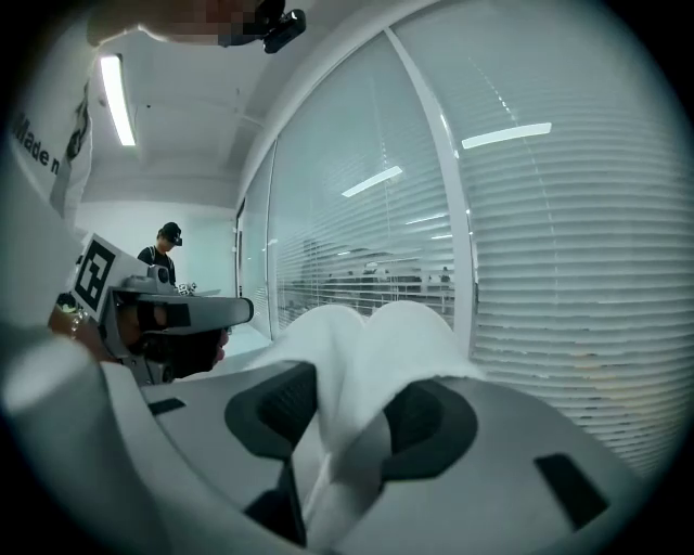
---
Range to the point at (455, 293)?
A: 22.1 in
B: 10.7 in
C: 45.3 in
B
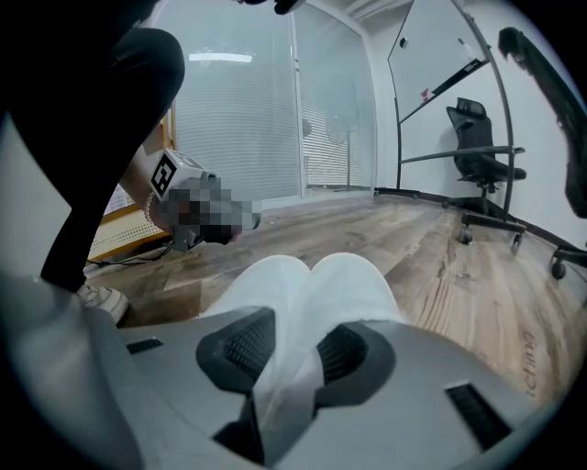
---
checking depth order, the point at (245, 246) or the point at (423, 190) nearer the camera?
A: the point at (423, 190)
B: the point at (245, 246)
B
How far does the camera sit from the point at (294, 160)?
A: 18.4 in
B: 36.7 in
B
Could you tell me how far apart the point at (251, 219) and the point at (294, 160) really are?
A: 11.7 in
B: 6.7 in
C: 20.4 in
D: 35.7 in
D
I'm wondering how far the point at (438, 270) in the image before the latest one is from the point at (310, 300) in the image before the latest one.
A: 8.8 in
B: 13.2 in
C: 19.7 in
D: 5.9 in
C
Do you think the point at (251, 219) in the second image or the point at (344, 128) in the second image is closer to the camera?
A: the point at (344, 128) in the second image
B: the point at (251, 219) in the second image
B
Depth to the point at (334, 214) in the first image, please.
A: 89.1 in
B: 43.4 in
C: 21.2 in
C
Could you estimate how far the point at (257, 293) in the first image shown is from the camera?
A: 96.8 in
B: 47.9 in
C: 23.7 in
B
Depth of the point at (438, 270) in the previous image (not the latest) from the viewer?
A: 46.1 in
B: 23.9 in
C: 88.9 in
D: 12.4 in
D
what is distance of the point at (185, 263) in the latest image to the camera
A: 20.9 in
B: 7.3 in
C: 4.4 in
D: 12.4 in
D
